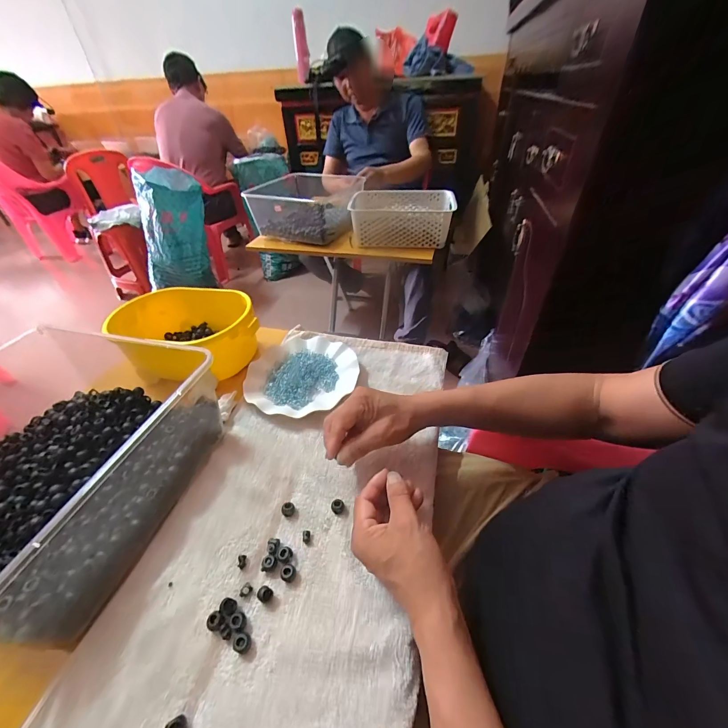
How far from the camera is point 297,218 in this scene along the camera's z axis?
1.123 m

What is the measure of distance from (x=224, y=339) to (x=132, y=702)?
1.309ft

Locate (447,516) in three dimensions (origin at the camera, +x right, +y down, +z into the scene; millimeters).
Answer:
(110, 202, 429)

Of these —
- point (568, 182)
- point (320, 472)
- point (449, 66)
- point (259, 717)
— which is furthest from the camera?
point (449, 66)

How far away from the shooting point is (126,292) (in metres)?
1.800

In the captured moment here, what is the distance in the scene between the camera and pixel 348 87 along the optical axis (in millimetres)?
1510

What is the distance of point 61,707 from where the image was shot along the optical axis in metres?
0.273

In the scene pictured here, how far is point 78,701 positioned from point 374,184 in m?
1.476

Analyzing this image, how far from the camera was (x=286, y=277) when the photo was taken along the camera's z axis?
2.000m

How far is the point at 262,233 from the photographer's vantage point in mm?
1106

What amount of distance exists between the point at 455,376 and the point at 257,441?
3.055ft

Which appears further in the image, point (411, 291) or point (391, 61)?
point (391, 61)

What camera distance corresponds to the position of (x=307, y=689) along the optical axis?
10.83 inches

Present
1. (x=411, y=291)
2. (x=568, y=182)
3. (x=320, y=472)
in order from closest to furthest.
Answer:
1. (x=320, y=472)
2. (x=568, y=182)
3. (x=411, y=291)

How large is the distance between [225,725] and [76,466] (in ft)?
1.071

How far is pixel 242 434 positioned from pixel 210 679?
260 millimetres

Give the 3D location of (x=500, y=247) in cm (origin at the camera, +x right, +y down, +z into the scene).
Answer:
(54.7, -46.7, 130.6)

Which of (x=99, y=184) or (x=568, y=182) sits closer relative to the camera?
(x=568, y=182)

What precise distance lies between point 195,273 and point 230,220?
51.6 centimetres

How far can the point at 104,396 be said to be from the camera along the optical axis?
18.61 inches

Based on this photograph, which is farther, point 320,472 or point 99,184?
point 99,184

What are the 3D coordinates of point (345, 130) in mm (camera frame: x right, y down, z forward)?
(-84, -1082, 1509)

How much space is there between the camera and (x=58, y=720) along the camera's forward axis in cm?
26.8
